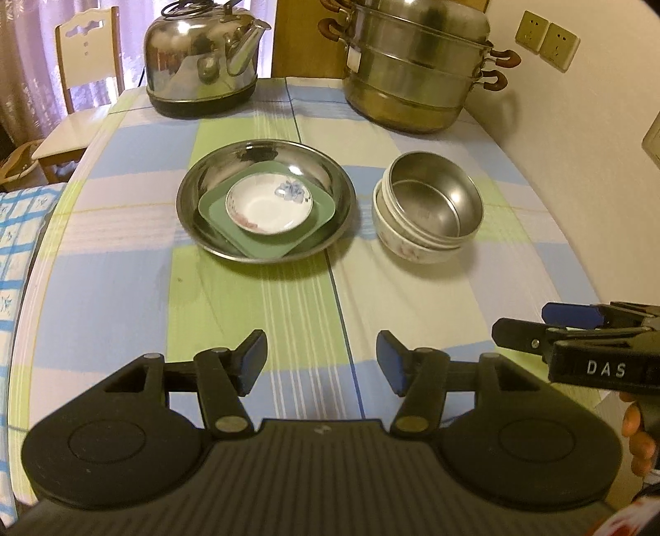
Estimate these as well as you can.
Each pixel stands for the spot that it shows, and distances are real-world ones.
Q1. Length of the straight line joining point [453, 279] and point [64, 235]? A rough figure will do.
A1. about 20 inches

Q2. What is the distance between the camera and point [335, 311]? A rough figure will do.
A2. about 12 inches

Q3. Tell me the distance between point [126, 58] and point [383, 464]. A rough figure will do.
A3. about 68 inches

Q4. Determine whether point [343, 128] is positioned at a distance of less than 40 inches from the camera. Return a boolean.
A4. true

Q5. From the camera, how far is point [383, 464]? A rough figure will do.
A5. about 2 inches

